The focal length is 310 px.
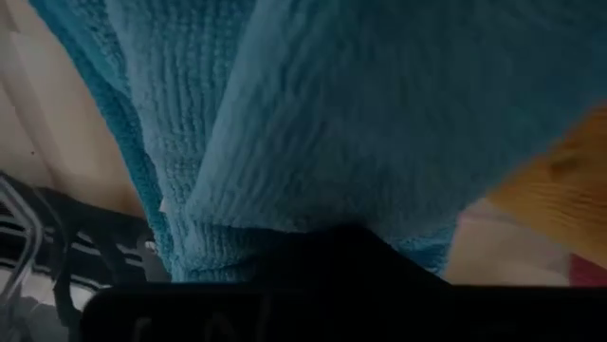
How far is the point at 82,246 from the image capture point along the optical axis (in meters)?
0.200

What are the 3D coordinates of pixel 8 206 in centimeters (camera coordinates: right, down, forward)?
(-17.9, 2.0, 18.3)

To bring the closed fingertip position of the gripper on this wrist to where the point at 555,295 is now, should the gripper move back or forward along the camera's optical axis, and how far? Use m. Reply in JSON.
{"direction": "back", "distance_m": 0.074}

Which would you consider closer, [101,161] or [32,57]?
[32,57]

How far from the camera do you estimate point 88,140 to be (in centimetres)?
14.6

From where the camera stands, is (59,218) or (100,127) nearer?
(100,127)

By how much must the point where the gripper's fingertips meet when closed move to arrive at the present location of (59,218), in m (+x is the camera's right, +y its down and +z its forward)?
(-0.162, 0.008, 0.078)

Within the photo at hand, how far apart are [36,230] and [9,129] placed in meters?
0.079

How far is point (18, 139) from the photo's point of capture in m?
0.151

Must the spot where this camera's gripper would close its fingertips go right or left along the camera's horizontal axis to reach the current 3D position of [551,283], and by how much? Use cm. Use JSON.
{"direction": "right", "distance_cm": 11.9}

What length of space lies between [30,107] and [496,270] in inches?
9.50

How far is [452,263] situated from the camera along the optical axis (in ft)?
0.538

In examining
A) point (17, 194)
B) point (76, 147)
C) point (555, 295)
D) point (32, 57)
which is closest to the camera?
point (555, 295)

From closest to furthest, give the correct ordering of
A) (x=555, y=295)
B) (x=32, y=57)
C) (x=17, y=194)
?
(x=555, y=295) → (x=32, y=57) → (x=17, y=194)

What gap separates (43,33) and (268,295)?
14.3cm

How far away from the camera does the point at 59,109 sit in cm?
13.7

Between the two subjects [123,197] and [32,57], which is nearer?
[32,57]

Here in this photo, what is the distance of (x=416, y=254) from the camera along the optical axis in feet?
0.399

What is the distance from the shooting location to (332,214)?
0.097 meters

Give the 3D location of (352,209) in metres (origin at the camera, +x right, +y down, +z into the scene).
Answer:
(0.015, 0.011, 0.097)

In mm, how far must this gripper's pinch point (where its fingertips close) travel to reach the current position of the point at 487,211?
81

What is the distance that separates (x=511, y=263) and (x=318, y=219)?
0.405ft

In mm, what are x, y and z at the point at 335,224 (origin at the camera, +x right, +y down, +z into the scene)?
(9, 15, 91)

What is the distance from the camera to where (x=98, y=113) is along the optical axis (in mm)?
136

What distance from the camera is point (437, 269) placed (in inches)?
5.09

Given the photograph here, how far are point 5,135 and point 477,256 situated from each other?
24.5cm

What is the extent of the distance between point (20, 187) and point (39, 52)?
9.6cm
